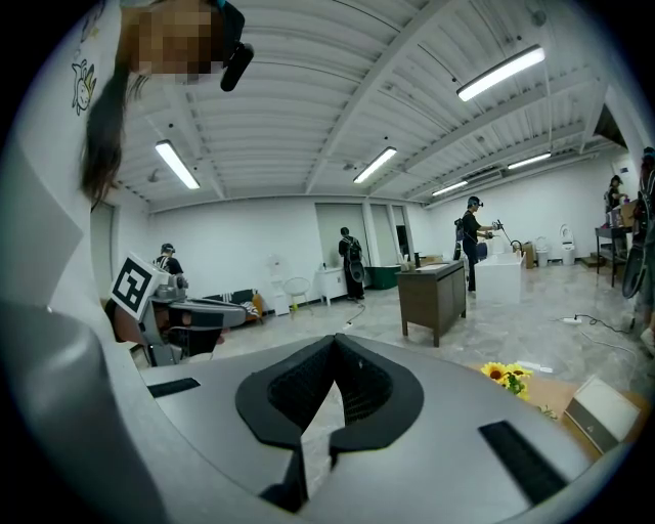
Operator: Work out how far the surface at x=368, y=259 is from the surface at x=333, y=282. Use m.
Robot: 1.62 m
Operator: Let me check the distance from the surface at x=312, y=243 to the surface at x=376, y=126. Use m.
Robot: 2.77 m
Operator: Along the viewing direction, how far away is the surface at x=269, y=197 (m)?
Robot: 3.49 m
Operator: From the camera, how far is the surface at x=312, y=243 (m)?
Robot: 3.79 m
Operator: What distance separates the surface at x=368, y=259 from the camera (m)?
Robot: 4.56 m
